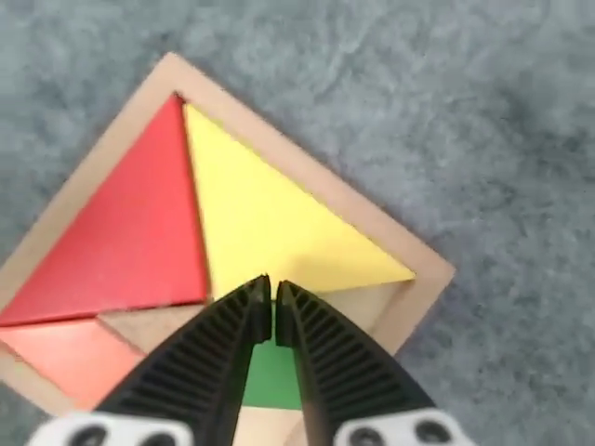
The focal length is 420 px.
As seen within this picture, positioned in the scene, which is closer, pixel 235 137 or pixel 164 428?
pixel 164 428

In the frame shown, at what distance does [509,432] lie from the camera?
155mm

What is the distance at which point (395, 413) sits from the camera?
8.1 centimetres

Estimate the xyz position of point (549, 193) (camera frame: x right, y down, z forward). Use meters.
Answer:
(0.089, -0.011, 0.155)

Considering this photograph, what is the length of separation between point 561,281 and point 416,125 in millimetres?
79

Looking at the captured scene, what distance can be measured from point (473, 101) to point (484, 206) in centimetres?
3.8

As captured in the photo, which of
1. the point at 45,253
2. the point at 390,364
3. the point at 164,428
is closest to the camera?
the point at 164,428

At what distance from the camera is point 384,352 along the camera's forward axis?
0.314 feet

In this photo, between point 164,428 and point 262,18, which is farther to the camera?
point 262,18

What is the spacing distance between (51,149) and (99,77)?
3.0 cm

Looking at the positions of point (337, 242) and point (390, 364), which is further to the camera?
point (337, 242)

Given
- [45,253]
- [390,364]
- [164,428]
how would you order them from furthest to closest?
[45,253] → [390,364] → [164,428]

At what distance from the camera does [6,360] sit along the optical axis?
0.443 feet

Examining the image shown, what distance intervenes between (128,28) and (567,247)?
0.175 m

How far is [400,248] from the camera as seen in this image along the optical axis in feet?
0.473

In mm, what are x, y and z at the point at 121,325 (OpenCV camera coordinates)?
(-60, 33, 136)

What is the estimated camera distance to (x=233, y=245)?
138mm

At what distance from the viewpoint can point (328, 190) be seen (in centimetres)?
14.2

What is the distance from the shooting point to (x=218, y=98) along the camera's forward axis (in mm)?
139

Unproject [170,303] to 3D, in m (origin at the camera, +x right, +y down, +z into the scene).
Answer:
(-0.044, 0.026, 0.136)

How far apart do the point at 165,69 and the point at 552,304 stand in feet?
0.523

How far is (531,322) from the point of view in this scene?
15.5 centimetres

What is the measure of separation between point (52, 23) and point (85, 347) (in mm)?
110
